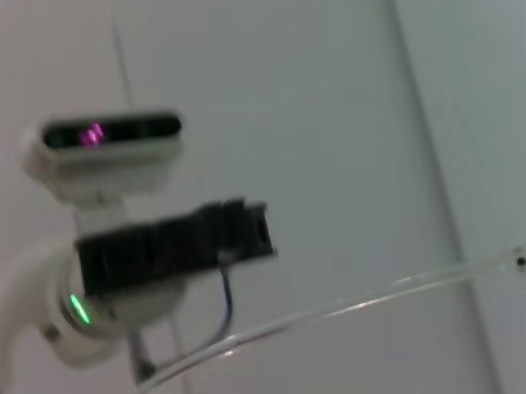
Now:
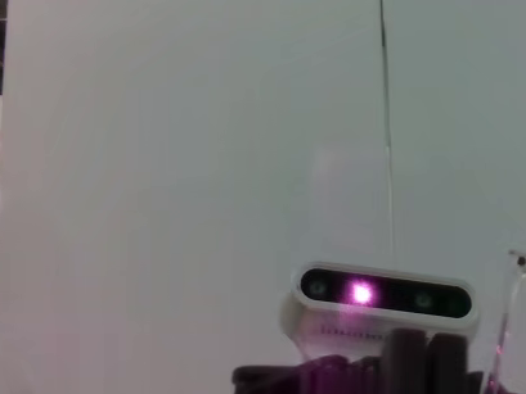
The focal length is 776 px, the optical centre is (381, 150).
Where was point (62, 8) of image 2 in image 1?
out of view
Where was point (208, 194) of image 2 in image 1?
out of view
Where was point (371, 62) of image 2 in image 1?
[101, 63]
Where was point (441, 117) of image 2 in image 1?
[175, 106]
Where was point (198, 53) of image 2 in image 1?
out of view
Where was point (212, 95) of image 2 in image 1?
out of view
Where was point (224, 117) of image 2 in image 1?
out of view
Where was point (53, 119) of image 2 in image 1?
out of view
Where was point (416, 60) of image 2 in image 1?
[144, 58]
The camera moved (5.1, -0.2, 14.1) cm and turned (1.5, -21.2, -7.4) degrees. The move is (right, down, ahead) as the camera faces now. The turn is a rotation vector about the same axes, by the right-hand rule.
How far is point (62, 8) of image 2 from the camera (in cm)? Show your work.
In image 1: out of view, so can't triangulate
Depth ≈ 83.1 cm
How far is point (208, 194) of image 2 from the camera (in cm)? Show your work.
In image 1: out of view, so can't triangulate
Depth ≈ 80.3 cm
